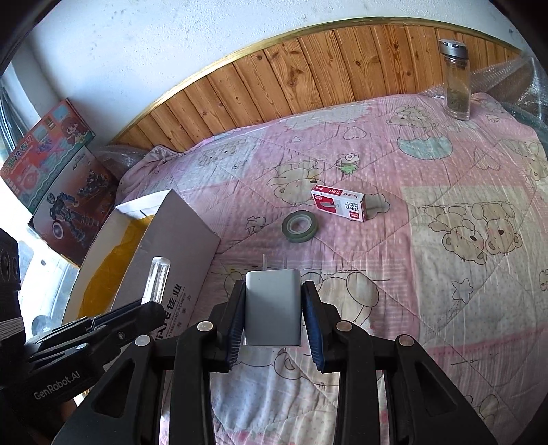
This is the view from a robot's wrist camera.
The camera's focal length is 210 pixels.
If the tape roll were picked up and set down right beside the white plug-in charger, would it have moved mostly toward the camera or away from the camera? -> Toward the camera.
If a radar at the camera scanned the scene, which of the tape roll or the white plug-in charger would give the shorter echo delay? -> The white plug-in charger.
